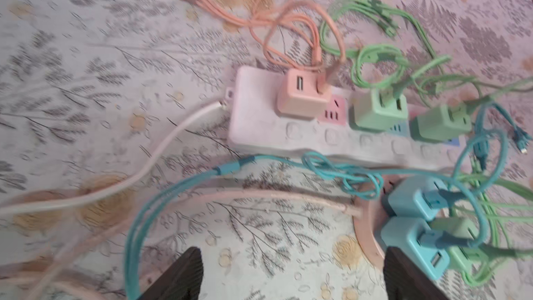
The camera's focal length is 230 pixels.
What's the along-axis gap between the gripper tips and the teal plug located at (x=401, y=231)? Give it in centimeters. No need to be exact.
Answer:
Along the tool axis, the teal plug located at (x=401, y=231) sits beyond the tool tip by 7 cm.
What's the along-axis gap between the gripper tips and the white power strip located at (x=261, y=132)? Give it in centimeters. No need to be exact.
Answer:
Along the tool axis, the white power strip located at (x=261, y=132) sits beyond the tool tip by 13 cm.
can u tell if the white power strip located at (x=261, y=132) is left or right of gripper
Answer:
With the gripper as reference, the white power strip located at (x=261, y=132) sits to the left.
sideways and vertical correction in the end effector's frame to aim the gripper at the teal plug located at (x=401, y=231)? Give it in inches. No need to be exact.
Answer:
To line the gripper up with the teal plug located at (x=401, y=231) in its own frame, it should move 4 in right and 3 in down.
